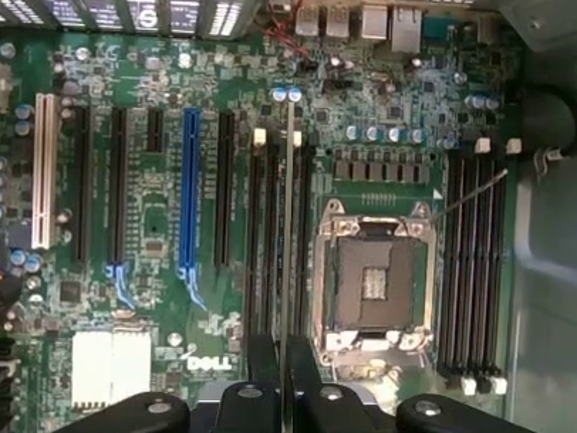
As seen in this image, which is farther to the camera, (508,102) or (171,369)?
(508,102)

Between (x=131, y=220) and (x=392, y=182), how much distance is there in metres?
0.160

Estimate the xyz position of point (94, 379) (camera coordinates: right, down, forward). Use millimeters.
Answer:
(-112, 95, 319)

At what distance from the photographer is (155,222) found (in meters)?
0.325

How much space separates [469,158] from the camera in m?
0.355

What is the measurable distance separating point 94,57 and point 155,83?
38 mm

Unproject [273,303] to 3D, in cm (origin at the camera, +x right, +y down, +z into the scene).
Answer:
(-1.0, 5.2, 34.1)

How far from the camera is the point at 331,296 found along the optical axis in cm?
34.9

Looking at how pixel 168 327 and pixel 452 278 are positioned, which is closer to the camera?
pixel 168 327

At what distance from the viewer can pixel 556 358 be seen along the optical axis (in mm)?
335

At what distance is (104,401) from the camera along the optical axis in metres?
0.321

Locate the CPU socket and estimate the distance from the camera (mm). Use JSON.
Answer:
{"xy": [371, 281], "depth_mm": 353}

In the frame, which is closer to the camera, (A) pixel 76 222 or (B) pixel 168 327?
(A) pixel 76 222

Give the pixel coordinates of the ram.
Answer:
(290, 206)

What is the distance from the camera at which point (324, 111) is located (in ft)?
1.110

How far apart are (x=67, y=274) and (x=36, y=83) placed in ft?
0.368

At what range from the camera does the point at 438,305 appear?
1.199 ft

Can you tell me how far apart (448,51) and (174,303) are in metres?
0.228

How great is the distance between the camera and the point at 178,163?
0.324 m
